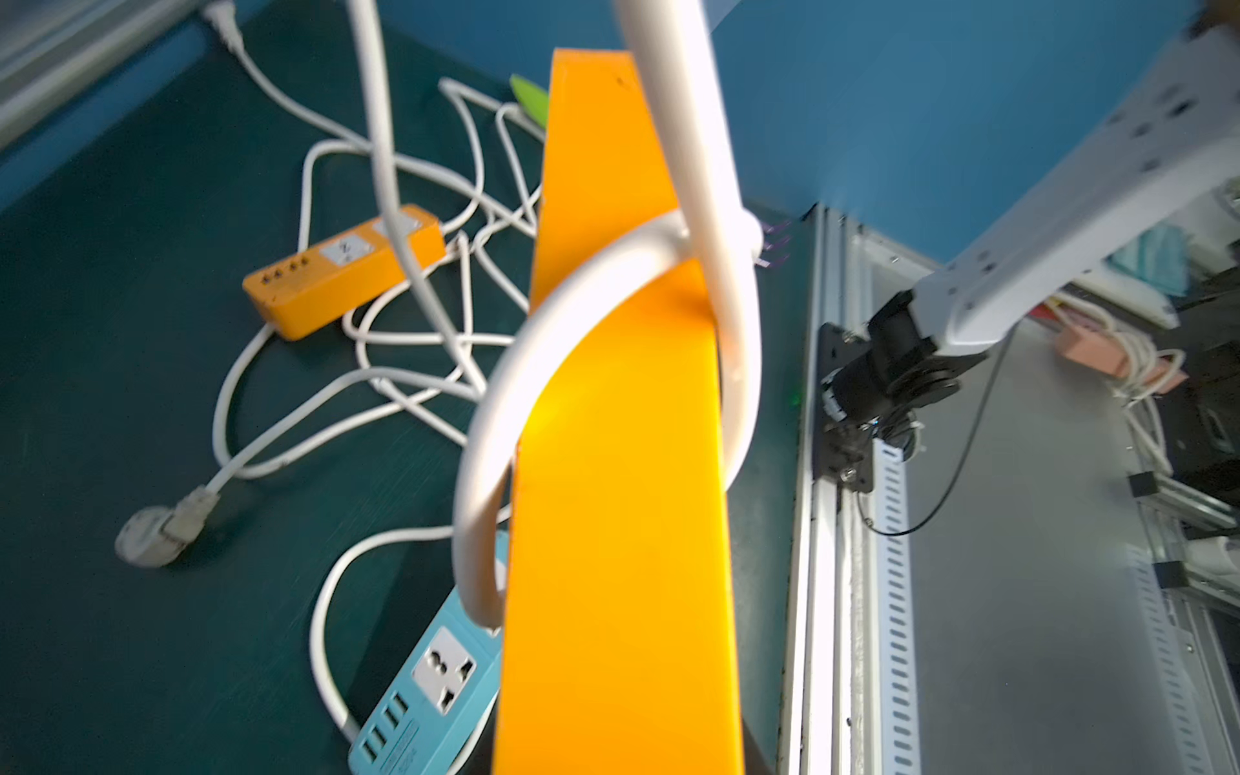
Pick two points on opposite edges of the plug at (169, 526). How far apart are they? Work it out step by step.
Real size ≈ 3.1 cm
Edges: (150, 507), (188, 545)
Size in pixels = √((188 - 150)² + (545 - 507)²) = 54 px
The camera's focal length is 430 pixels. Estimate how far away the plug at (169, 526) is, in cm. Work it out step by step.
Depth = focal length · real size / size in pixels = 430 · 3.1 / 54 = 24.7 cm
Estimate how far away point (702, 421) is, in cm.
6.5
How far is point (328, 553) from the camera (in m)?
0.309
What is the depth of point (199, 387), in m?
0.322
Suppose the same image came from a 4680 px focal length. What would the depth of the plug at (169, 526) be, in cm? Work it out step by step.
Depth = focal length · real size / size in pixels = 4680 · 3.1 / 54 = 268.7 cm
